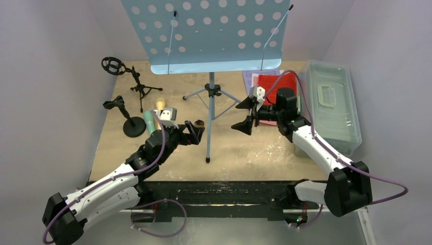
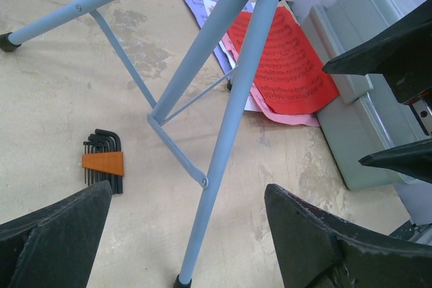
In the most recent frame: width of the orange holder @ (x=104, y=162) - 24 mm
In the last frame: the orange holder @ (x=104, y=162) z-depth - 303 mm
